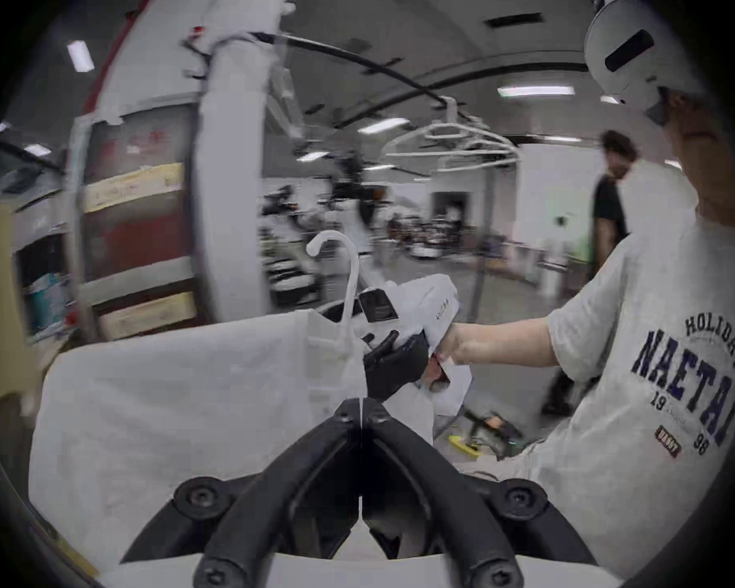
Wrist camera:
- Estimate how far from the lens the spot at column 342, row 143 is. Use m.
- 5.465 meters.
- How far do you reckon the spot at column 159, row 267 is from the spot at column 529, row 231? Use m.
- 5.028 meters.
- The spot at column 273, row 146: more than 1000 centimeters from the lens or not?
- No.
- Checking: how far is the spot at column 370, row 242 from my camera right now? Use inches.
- 66.4 inches.
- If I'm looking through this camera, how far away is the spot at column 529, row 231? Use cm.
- 361.7 centimeters.
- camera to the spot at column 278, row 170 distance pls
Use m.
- 5.631 meters.
